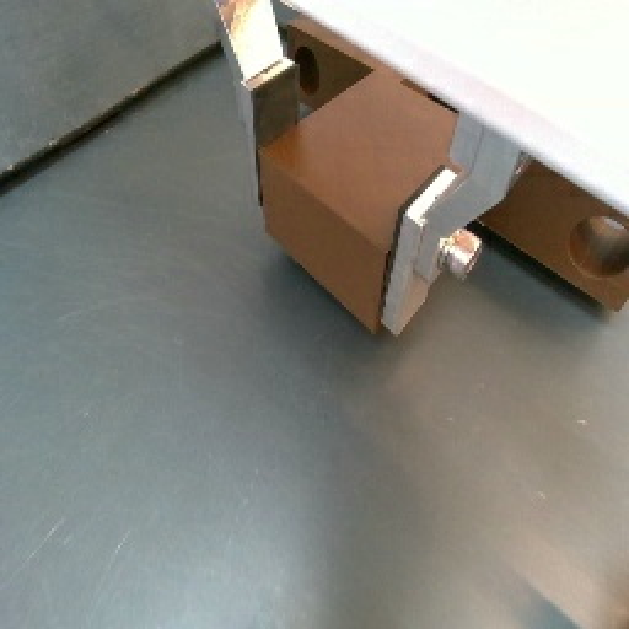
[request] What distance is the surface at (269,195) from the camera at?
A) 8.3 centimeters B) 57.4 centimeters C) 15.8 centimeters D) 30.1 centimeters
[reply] C
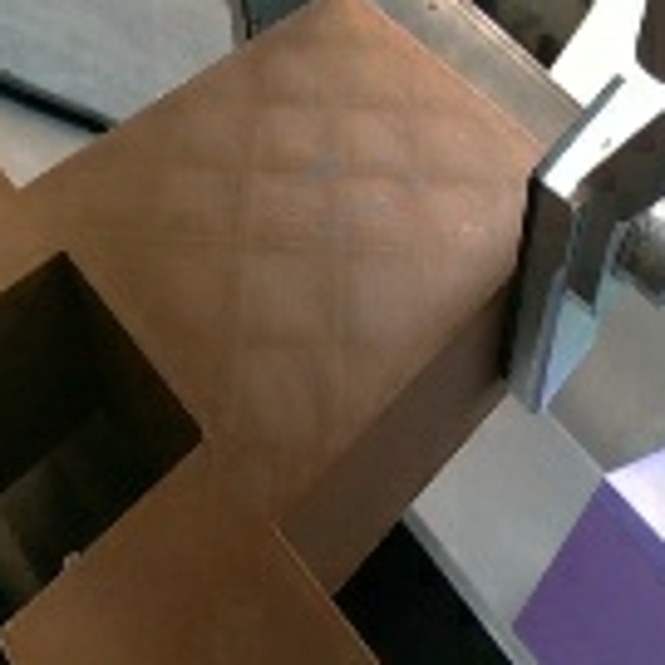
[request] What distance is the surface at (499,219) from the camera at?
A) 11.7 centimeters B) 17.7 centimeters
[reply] A
